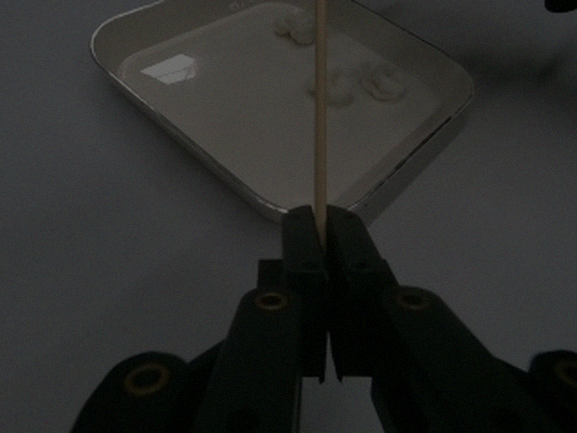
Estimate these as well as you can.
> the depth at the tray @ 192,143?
About 14.9 cm
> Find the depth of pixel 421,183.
About 18.4 cm
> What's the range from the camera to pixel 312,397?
About 12.2 cm
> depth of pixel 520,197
About 18.9 cm
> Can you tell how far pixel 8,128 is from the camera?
About 16.1 cm
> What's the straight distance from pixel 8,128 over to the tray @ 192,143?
About 8.4 cm
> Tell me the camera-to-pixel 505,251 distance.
About 16.9 cm
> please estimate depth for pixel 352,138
About 19.0 cm
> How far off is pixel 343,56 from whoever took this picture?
About 22.8 cm
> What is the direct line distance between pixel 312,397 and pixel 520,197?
About 14.0 cm
